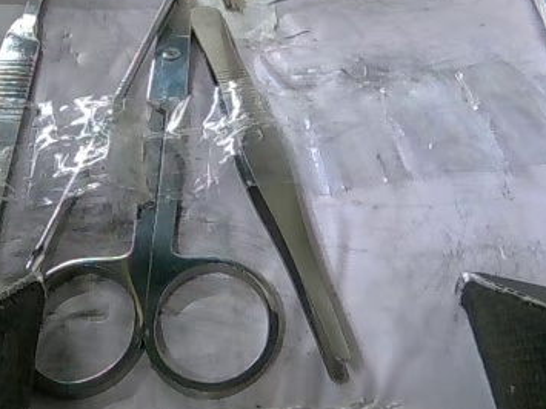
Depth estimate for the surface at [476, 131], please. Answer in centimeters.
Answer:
That's 13.6 cm.
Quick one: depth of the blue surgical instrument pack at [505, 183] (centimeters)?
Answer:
The blue surgical instrument pack at [505, 183] sits about 12.6 cm away.
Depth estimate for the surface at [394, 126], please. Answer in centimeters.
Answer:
The camera is 13.5 cm from the surface at [394, 126].
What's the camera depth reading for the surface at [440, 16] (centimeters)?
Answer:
It's roughly 16.9 cm from the lens.
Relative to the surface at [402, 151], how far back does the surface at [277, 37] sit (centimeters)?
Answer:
It's 2.9 cm farther away.
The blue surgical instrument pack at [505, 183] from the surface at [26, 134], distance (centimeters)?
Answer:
Straight line: 9.9 cm.
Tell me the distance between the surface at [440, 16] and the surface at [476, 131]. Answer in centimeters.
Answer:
The distance is about 4.7 cm.
